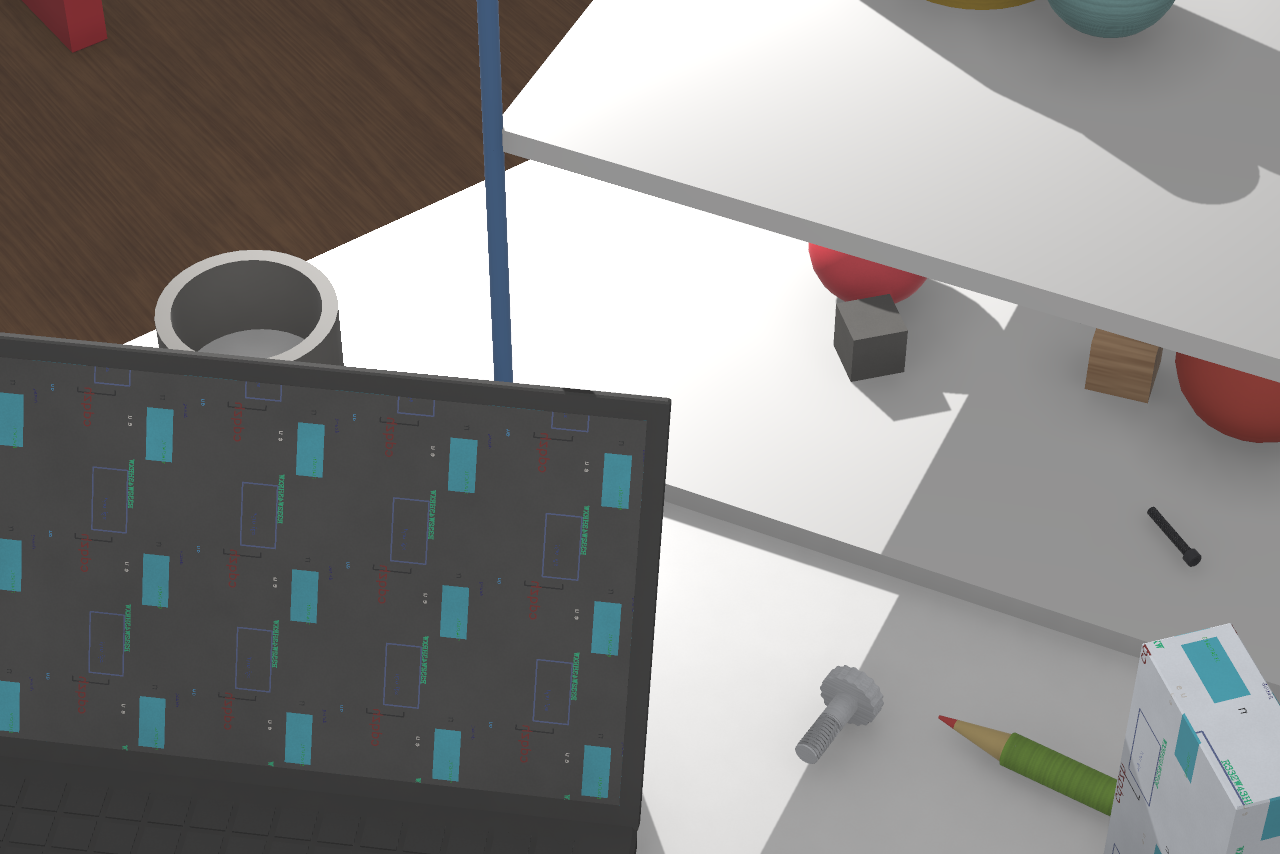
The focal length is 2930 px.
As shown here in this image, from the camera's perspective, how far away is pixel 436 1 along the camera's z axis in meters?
3.241

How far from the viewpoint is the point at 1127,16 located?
1.339m

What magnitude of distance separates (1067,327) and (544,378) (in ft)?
0.894

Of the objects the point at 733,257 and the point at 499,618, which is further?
the point at 733,257

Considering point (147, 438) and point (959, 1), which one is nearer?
point (147, 438)

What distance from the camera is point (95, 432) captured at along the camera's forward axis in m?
1.268

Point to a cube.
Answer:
(1122, 366)

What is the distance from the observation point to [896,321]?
1477 mm

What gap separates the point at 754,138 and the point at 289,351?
0.904 feet

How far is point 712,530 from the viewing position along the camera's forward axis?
1430 millimetres

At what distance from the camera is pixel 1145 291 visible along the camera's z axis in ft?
4.094

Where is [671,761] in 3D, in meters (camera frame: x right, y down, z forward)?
(0.014, 0.151, 1.328)

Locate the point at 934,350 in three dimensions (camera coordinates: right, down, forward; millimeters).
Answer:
(151, -39, 1504)

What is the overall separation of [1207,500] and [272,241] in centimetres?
167.0

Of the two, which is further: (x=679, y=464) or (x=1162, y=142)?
(x=679, y=464)

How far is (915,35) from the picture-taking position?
137.6 cm

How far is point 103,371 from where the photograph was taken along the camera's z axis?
1.260m

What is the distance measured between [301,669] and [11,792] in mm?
142
